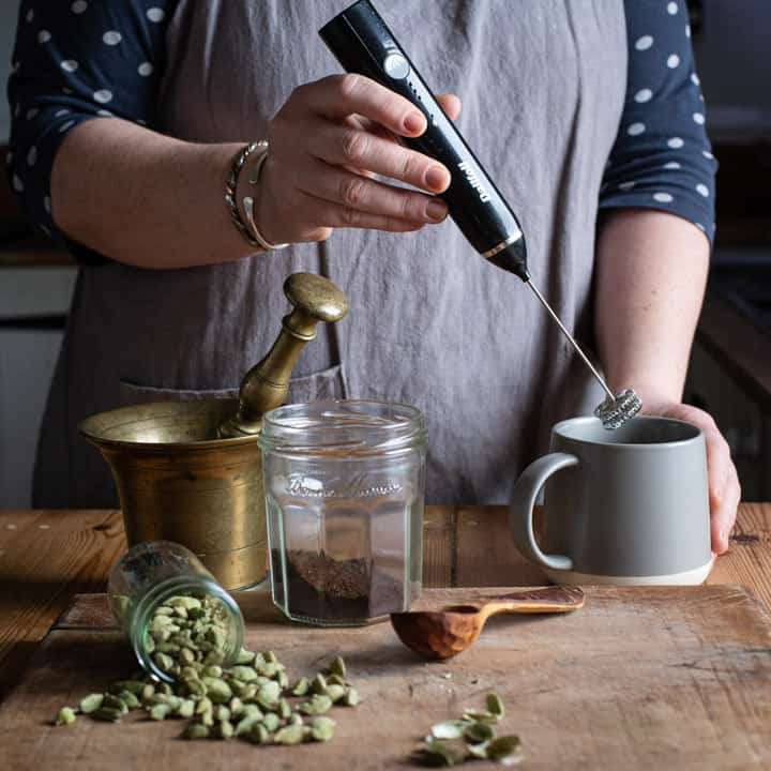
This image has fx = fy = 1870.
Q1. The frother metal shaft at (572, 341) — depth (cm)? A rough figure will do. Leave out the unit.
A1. 110

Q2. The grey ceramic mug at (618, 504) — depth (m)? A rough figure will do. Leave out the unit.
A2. 1.03

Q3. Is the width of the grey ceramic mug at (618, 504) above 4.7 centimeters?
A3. yes

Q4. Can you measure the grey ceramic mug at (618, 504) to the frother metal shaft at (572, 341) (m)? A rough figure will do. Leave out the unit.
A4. 0.12

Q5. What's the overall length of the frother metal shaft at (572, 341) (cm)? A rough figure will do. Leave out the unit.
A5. 9

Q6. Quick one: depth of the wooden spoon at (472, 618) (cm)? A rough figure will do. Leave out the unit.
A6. 97

